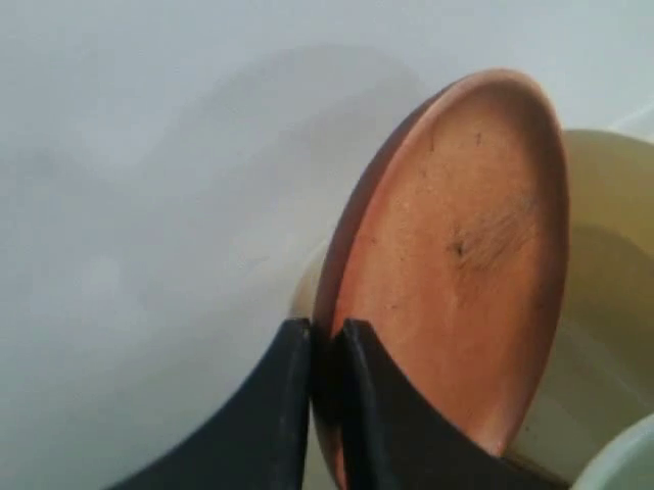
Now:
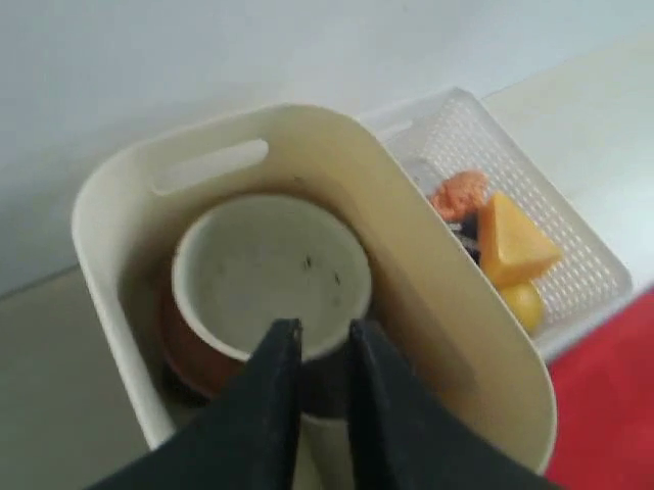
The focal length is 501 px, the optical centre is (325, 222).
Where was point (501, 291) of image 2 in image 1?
out of view
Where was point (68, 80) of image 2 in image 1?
[265, 166]
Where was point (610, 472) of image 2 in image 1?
out of view
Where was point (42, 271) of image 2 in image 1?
hidden
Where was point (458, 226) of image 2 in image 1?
out of view
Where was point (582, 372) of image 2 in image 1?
out of view
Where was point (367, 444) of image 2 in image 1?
on the gripper
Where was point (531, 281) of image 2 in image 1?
out of view
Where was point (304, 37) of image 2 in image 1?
[520, 53]
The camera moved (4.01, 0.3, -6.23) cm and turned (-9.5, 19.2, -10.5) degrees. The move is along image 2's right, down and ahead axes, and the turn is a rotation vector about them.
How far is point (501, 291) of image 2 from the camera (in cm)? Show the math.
In image 1: out of view, so can't triangulate
Depth ≈ 36.8 cm
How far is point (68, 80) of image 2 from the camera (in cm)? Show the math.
In image 1: (265, 166)
Lens distortion: small
Without the rotation = (265, 166) rotated by (9.5, -19.2, 10.5) degrees = (97, 40)
Shift in y = 40 - 80 = -40 px
Pixels from centre = 40 - 222 = -182 px
Depth = (focal length × move down - pixels from centre × move ahead) / shift = (501 × 0.3 - (-182) × (-6.23)) / (-40) = (150.3 - 1133.86) / (-40) = -983.56 / (-40) = 24.6 cm
